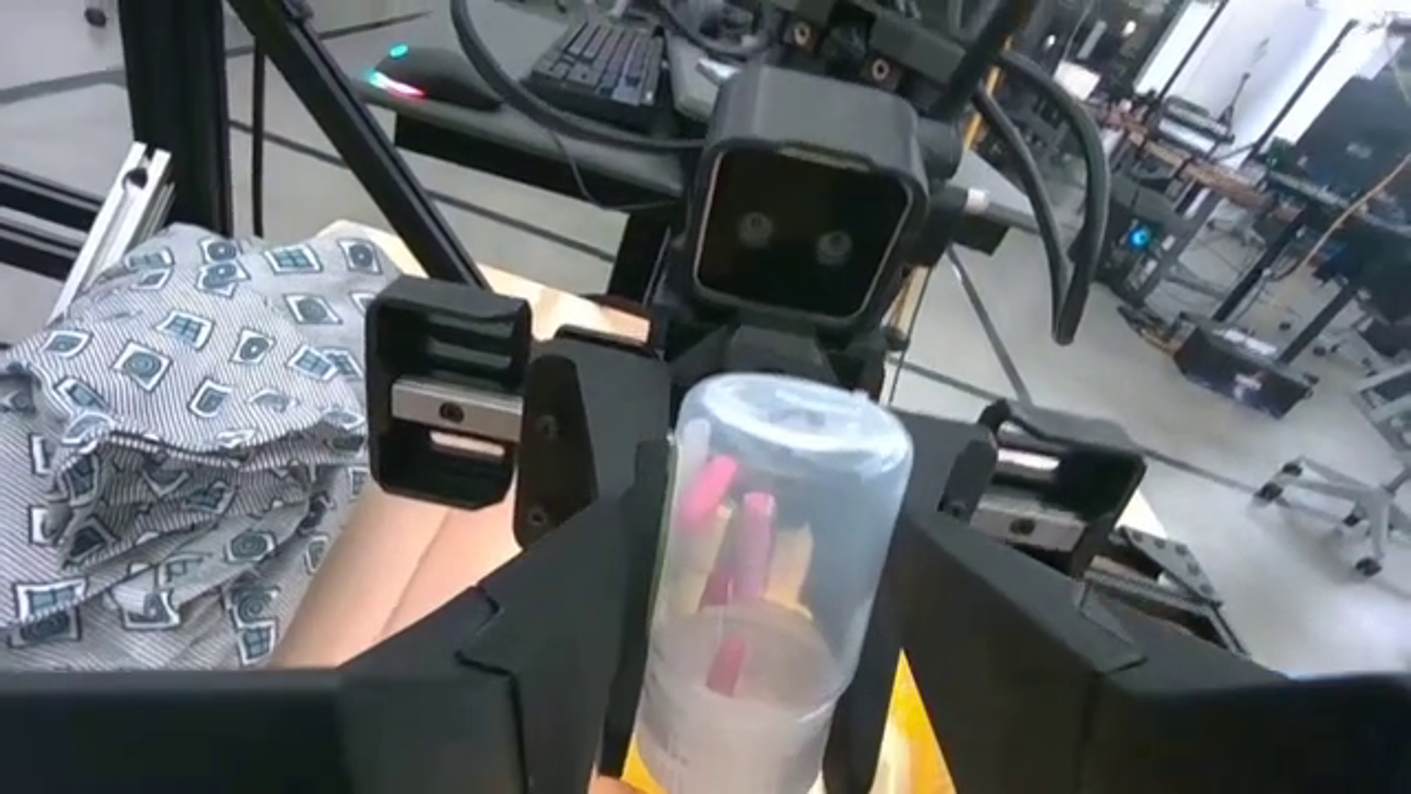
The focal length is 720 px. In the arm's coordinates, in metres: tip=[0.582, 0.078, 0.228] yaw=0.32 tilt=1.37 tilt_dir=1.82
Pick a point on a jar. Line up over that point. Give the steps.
Jar: pixel (759, 585)
Where the gripper would land: (769, 525)
Offset right in the image ≈ -0.004 m
Offset up in the image ≈ -0.016 m
Image right, in the arm's axes = (cos(yaw), sin(yaw)) = (cos(0.32), sin(0.32)) = (0.949, 0.315)
Image up, in the arm's axes = (-sin(yaw), cos(yaw)) = (-0.315, 0.949)
Move = offset right × image right + offset up × image up = -0.004 × (0.949, 0.315) + (-0.016) × (-0.315, 0.949) = (0.001, -0.016) m
New position = tip + move = (0.582, 0.078) + (0.001, -0.016) = (0.583, 0.062) m
Length of the move = √(0.001² + (-0.016)²) = 0.016 m
Lined up already (within 0.02 m)? 0.016 < 0.02, so yes
